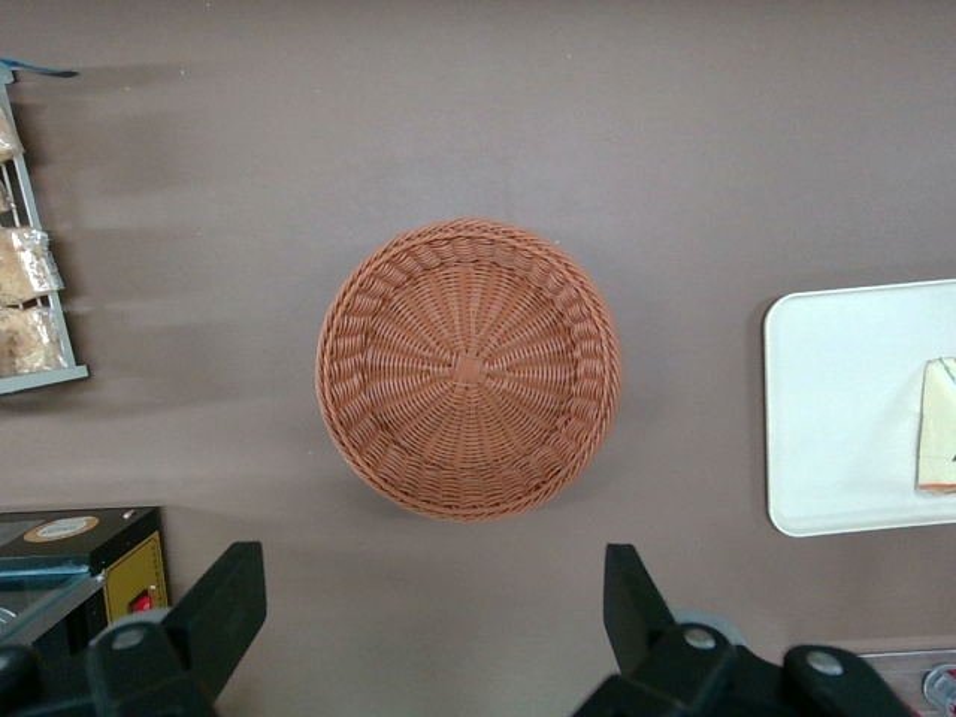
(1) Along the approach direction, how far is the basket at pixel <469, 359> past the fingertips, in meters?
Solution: About 0.436 m
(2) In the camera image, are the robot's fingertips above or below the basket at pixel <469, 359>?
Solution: Below
